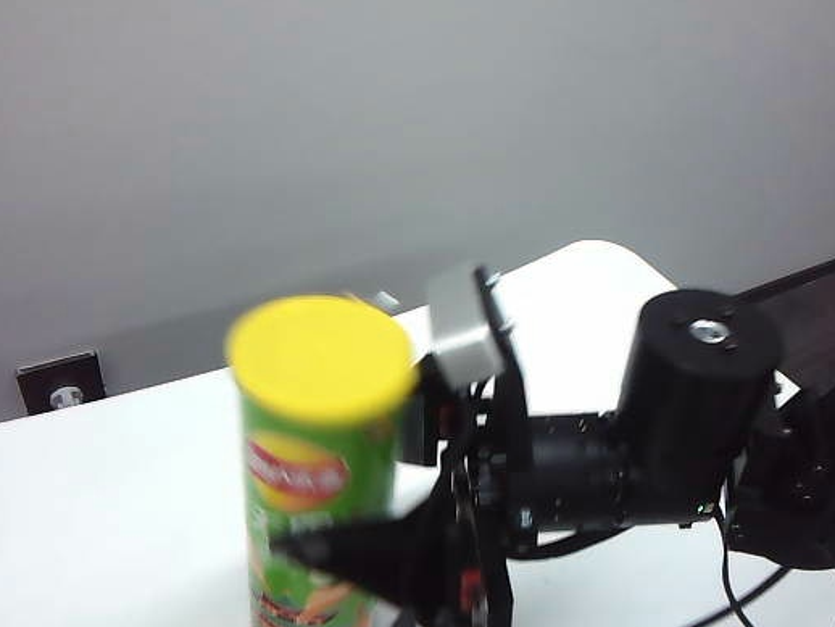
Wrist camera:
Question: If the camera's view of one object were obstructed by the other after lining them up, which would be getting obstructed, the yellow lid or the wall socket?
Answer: The wall socket

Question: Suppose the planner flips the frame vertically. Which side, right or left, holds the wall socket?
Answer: Left

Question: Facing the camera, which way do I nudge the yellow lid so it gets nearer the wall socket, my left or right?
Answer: Right

